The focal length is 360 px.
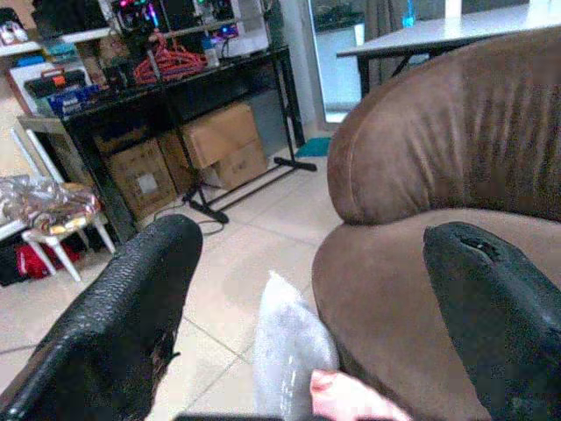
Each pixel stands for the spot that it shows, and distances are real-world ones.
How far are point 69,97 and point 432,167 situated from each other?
1.626m

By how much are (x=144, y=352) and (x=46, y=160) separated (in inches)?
77.32

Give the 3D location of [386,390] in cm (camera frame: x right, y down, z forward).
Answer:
(15.7, 27.4, 53.9)

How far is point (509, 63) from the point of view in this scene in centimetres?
71.6

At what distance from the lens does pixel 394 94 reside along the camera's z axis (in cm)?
79.3

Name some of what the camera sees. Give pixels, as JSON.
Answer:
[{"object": "black rack", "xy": [193, 97]}]

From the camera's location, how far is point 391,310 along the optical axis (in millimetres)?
580

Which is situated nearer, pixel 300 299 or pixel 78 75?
pixel 300 299

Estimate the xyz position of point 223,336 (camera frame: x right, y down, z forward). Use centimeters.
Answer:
(-18.3, 39.1, 110.7)

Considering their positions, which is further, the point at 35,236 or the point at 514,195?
the point at 35,236

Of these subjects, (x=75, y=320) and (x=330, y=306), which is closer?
(x=75, y=320)

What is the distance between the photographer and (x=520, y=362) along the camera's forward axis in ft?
0.210

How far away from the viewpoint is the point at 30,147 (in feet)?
5.757

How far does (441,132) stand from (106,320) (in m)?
0.831

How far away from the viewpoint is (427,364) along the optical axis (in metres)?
0.502

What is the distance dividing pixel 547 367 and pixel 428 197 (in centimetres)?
81.3

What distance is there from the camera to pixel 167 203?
80.84 inches

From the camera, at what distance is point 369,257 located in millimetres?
708
